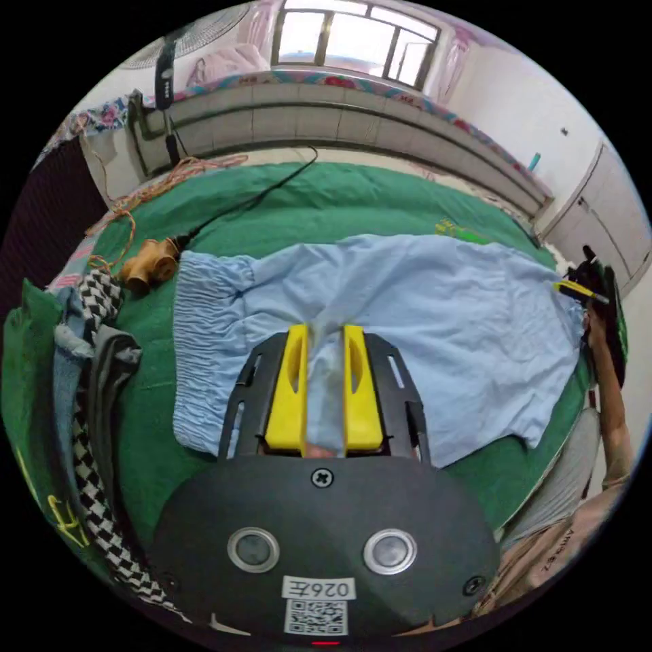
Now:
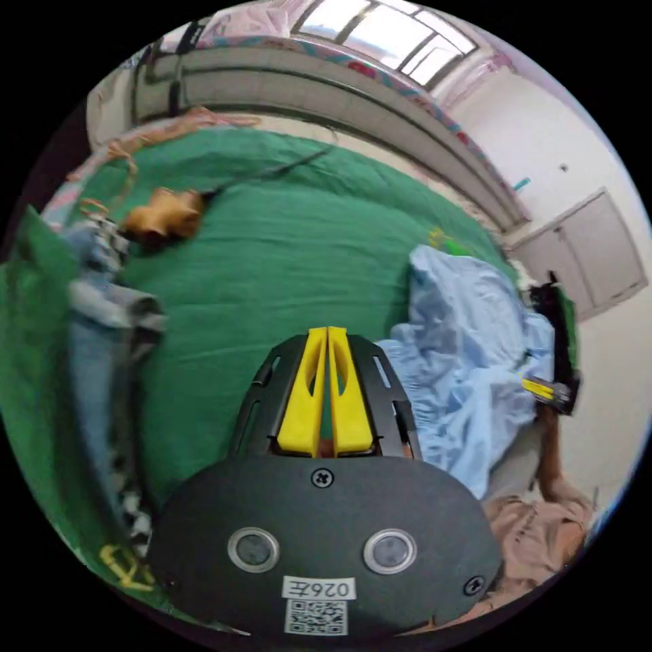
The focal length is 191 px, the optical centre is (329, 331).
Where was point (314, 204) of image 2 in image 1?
[287, 224]
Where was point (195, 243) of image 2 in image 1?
[172, 284]
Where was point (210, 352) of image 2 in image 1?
[174, 383]
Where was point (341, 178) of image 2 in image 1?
[321, 191]
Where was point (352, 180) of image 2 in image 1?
[333, 191]
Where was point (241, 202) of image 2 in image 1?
[214, 238]
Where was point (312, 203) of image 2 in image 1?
[285, 223]
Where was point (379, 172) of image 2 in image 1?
[367, 177]
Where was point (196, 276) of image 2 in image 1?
[170, 314]
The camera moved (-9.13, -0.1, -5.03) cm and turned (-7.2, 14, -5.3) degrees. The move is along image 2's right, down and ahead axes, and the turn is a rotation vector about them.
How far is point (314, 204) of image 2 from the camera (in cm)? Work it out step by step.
In image 1: (287, 224)
Lens distortion: too large to triangulate
Estimated depth ≈ 29.1 cm
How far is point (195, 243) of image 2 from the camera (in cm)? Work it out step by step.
In image 1: (172, 284)
Lens distortion: too large to triangulate
Estimated depth ≈ 19.8 cm
